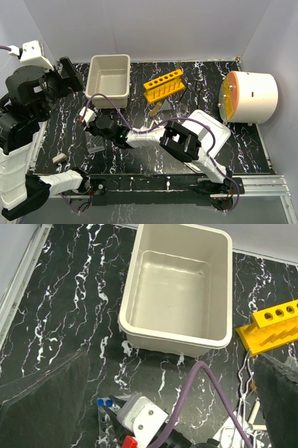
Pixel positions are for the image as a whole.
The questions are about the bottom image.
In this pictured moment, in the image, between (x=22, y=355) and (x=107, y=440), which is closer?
(x=107, y=440)

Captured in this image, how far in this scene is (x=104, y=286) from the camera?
2.287 feet

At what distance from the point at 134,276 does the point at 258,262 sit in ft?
1.379

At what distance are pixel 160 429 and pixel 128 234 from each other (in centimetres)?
58.0

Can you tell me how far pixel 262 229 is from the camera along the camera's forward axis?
0.739 m

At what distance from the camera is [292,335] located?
680mm

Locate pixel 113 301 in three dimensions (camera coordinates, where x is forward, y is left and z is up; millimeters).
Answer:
(684, 83, 85)

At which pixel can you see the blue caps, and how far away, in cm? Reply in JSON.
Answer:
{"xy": [107, 402], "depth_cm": 48.1}

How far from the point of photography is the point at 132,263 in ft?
1.832

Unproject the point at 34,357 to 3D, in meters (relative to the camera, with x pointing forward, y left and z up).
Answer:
(0.614, 0.238, -0.044)

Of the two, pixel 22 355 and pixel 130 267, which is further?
pixel 22 355

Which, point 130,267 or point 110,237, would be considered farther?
point 110,237

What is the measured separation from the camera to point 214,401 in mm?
617

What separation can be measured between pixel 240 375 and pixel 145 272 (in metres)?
0.346

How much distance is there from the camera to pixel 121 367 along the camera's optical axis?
62.4cm

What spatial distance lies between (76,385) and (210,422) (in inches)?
20.42

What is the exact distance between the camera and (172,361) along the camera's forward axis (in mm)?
642

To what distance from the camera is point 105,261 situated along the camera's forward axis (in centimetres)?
72.6
